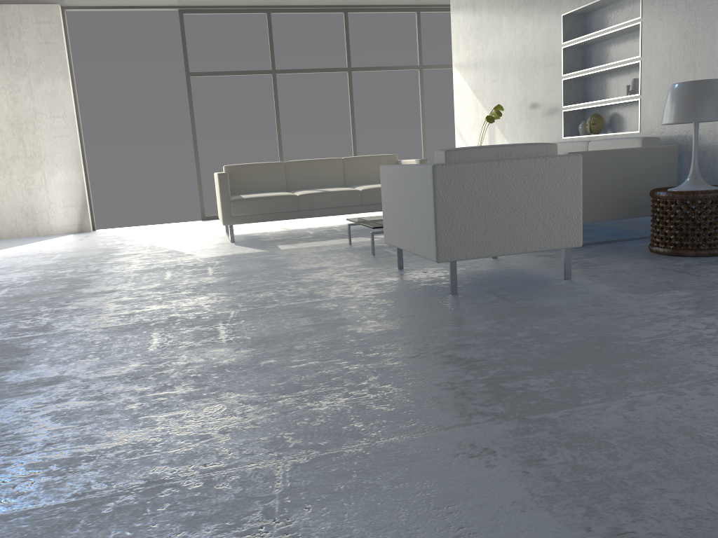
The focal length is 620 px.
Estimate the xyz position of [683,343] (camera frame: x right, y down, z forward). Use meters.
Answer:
(1.02, 0.24, 1.97)

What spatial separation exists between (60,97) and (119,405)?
20.4ft

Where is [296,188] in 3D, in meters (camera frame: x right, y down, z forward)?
(-0.60, -0.78, 5.97)

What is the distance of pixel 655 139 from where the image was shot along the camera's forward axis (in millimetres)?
3998

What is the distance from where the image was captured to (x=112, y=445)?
4.93ft

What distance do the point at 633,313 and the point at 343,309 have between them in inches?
45.4

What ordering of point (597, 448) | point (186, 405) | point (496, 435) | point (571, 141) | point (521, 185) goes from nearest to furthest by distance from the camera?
1. point (597, 448)
2. point (496, 435)
3. point (186, 405)
4. point (521, 185)
5. point (571, 141)

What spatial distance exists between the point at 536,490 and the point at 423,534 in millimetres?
255

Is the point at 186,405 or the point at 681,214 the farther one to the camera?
the point at 681,214

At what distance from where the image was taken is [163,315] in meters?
2.81

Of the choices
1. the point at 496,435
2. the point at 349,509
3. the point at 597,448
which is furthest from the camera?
the point at 496,435

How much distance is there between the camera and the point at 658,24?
13.3 feet

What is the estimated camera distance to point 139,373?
2.02 metres

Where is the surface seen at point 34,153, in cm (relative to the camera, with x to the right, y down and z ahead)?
(-362, -129, 693)

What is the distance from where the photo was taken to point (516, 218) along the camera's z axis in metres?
2.85

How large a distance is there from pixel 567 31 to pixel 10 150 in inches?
231

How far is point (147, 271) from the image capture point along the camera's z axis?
13.4 feet

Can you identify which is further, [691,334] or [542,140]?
[542,140]

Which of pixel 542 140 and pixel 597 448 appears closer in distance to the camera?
pixel 597 448

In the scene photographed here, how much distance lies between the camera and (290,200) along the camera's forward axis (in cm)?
536

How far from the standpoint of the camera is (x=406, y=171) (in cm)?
304

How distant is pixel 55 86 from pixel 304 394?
651 centimetres

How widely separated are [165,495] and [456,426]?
2.20 ft
